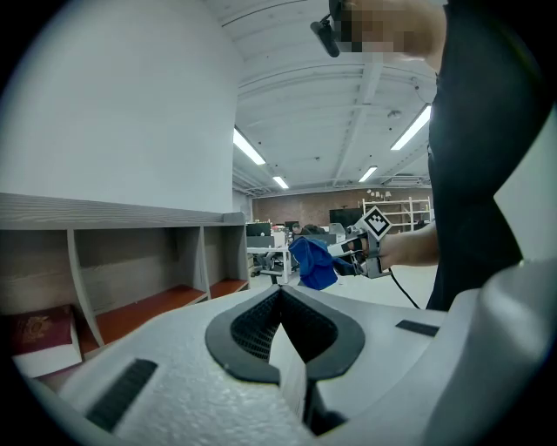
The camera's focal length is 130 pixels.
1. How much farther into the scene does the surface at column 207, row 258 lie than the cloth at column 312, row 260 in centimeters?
25 centimetres
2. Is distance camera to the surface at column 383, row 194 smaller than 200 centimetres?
nope
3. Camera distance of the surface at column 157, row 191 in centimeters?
32 centimetres
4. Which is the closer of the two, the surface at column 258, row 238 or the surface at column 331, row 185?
the surface at column 258, row 238
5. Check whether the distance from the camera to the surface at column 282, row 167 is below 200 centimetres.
nope
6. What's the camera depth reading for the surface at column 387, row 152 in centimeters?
252 centimetres
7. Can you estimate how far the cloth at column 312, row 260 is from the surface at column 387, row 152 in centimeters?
396 centimetres
